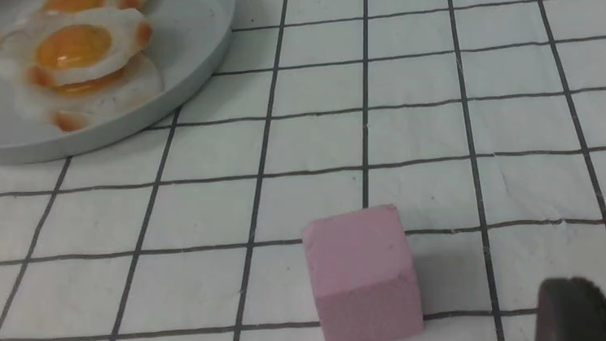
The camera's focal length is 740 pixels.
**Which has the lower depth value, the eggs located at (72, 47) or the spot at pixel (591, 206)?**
Closer: the spot at pixel (591, 206)

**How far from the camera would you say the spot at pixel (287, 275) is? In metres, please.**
0.288 metres or so.

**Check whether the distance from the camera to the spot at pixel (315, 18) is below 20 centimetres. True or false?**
false

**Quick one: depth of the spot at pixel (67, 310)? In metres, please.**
It's 0.297 metres away.

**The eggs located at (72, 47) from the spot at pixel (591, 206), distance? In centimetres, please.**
The distance is about 26.6 centimetres.

